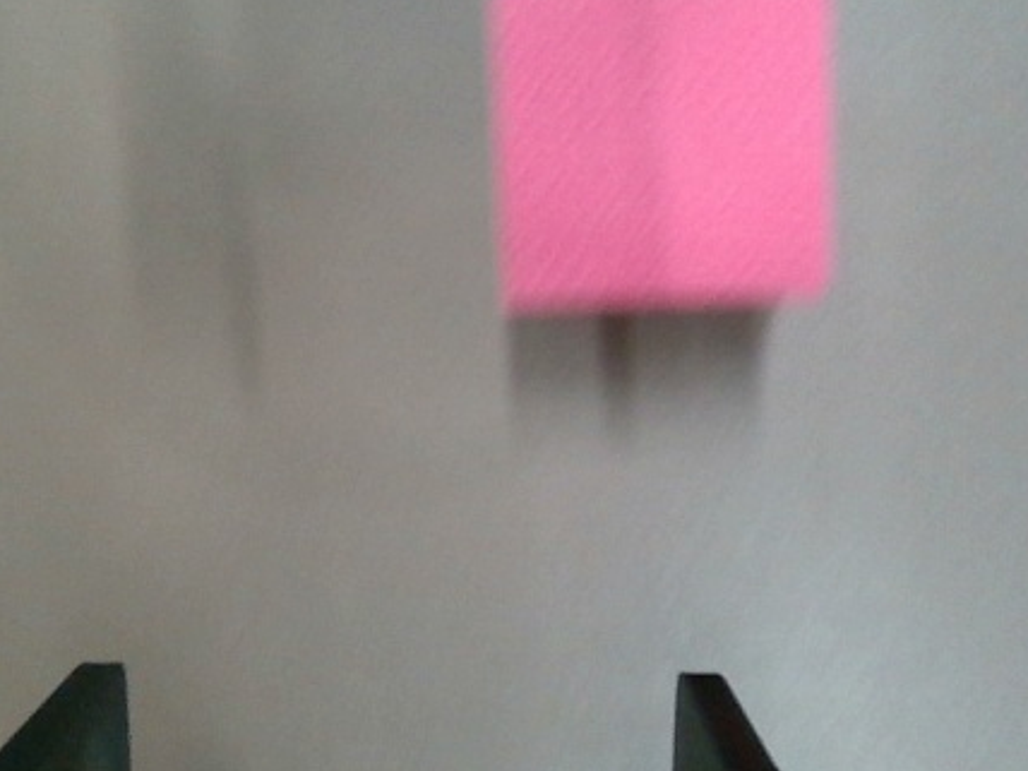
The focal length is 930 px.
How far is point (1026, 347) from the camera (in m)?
0.22
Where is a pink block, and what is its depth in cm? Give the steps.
Location: (659, 92)
Edges: (496, 142), (830, 126)
Apparent size = sqrt((830 - 496)^2 + (142 - 126)^2) = 334 px
True size ≈ 6.0 cm
Depth = focal length * true size / apparent size = 930 * 6.0 / 334 = 16.7 cm
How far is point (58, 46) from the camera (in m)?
0.26
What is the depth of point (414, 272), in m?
0.24
